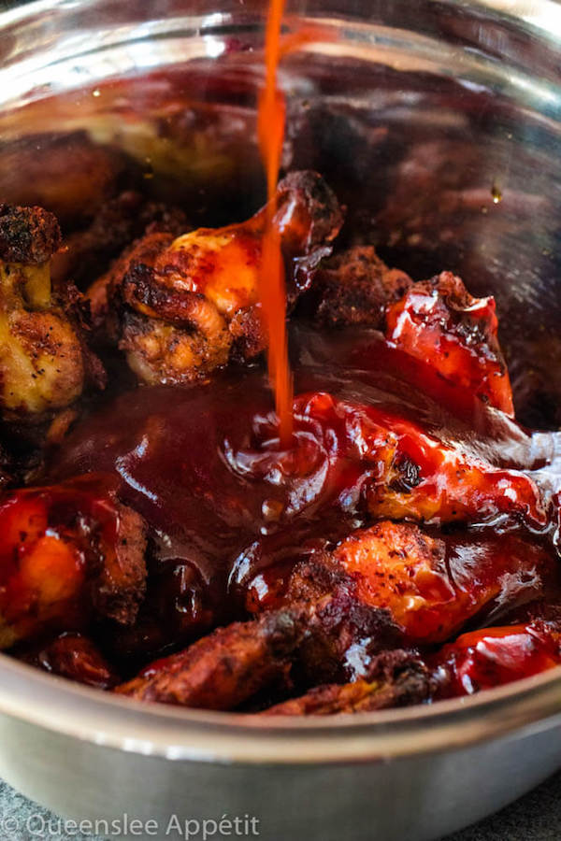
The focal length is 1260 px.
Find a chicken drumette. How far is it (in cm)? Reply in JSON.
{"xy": [212, 284], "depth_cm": 38.0}
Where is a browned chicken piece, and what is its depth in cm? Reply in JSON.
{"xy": [352, 622], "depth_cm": 32.3}
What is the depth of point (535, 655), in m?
0.32
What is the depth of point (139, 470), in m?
0.35
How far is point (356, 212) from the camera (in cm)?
45.3
